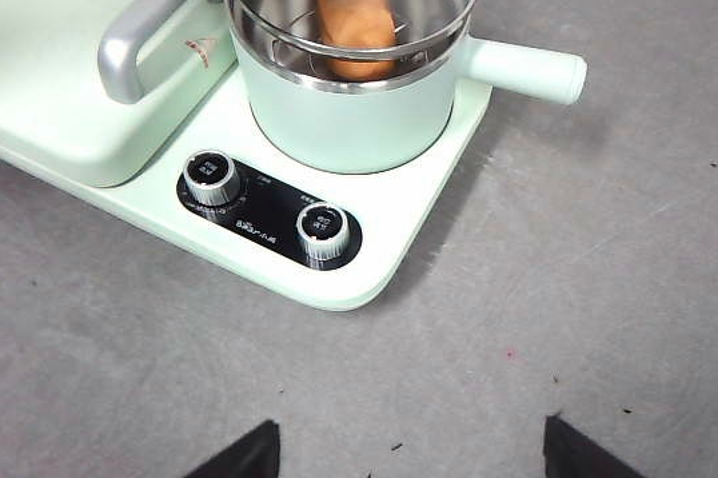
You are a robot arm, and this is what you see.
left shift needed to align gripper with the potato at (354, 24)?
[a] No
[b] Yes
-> [b]
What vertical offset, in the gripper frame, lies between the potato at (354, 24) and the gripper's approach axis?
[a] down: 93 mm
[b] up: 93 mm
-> [b]
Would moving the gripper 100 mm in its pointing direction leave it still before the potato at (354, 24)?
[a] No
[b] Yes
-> [b]
